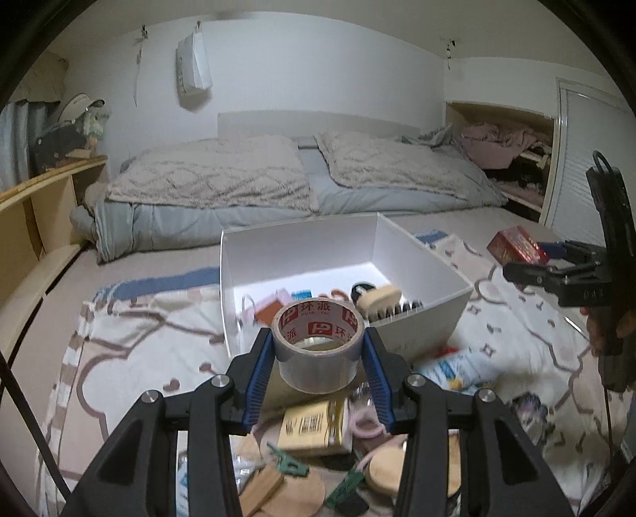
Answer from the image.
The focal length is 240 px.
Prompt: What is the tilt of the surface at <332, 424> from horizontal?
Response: 29°

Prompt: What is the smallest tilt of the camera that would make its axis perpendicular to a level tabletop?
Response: 62°

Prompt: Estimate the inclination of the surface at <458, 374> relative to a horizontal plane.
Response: 14°

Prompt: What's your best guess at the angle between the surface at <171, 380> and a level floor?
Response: 0°

